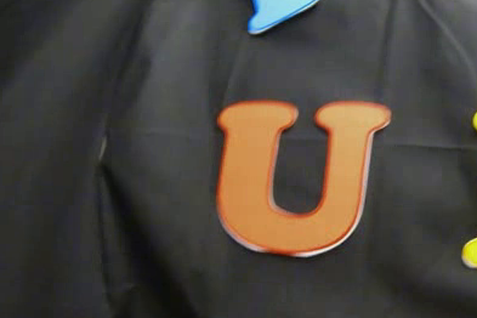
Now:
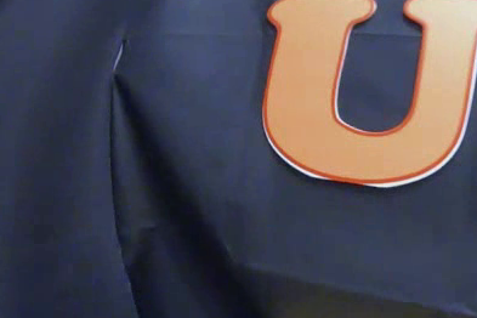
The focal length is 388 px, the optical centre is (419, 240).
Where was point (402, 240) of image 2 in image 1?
[323, 293]
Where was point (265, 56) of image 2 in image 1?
[217, 155]
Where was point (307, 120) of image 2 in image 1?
[250, 207]
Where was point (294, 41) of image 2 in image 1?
[238, 145]
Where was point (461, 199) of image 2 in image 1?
[363, 259]
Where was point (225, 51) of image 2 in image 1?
[189, 150]
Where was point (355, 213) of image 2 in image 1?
[288, 274]
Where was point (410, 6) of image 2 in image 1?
[321, 115]
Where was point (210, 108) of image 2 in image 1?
[179, 195]
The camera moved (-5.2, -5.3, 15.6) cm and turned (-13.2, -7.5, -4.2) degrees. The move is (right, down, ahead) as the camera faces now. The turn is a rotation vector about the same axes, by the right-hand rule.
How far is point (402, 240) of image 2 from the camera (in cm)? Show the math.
In image 1: (323, 293)
Lens distortion: too large to triangulate
Estimated depth ≈ 44.3 cm
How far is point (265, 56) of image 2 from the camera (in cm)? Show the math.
In image 1: (217, 155)
Lens distortion: too large to triangulate
Estimated depth ≈ 41.6 cm
